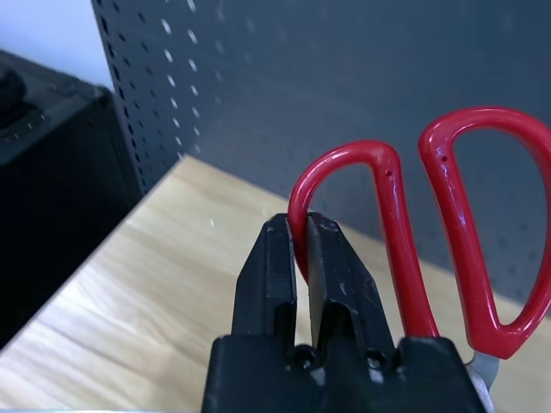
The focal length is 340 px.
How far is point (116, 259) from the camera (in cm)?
28.8
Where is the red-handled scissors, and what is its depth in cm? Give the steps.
Position in the image: (491, 337)
Edge pixels: (484, 107), (484, 354)
Span in pixels = 354 - 107 = 247 px
Physical span ≈ 7.8 cm
Depth = focal length × physical span / span in pixels = 340 × 7.8 / 247 = 10.7 cm
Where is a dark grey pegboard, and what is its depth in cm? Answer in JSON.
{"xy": [264, 83], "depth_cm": 26.3}
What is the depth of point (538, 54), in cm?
17.8
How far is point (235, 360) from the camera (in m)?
0.060
